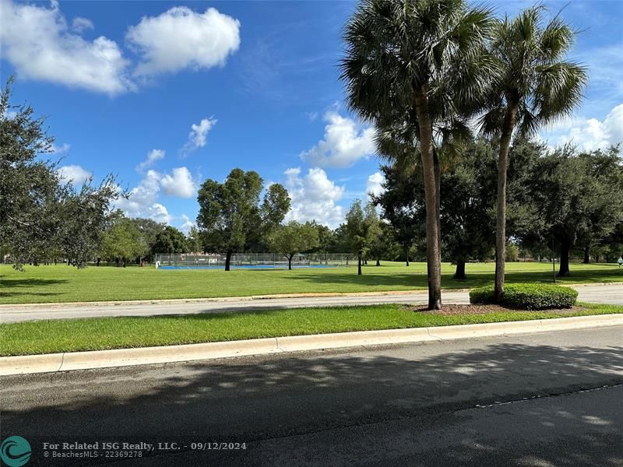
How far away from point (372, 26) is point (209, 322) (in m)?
7.85

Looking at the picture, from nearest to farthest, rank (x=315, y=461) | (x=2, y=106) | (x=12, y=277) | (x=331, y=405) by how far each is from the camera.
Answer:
(x=315, y=461)
(x=331, y=405)
(x=2, y=106)
(x=12, y=277)

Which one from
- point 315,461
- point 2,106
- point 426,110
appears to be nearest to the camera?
point 315,461

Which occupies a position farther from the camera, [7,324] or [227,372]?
[7,324]

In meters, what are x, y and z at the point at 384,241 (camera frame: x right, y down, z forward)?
(6.92, 0.78, 40.41)

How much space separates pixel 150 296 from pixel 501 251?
12.5 metres

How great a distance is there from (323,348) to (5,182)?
14.8 m

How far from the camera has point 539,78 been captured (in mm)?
11172

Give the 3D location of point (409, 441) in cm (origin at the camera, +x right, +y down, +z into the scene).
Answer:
(86, 184, 375)

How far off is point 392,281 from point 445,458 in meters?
23.9

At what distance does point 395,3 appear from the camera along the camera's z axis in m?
9.87

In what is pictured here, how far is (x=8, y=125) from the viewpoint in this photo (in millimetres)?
18859

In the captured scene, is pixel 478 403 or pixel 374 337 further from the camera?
pixel 374 337

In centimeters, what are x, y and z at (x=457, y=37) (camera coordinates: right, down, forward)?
(342, -459, 996)

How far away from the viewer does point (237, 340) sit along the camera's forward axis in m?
7.13

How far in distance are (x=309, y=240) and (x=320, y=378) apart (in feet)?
164

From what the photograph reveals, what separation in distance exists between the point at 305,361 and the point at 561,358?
13.3 feet

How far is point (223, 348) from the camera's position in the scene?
6906mm

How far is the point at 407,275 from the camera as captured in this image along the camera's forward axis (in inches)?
1335

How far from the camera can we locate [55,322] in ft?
28.7

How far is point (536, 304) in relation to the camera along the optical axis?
35.8 feet

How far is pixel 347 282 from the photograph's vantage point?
25234 mm

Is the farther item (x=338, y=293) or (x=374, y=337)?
(x=338, y=293)
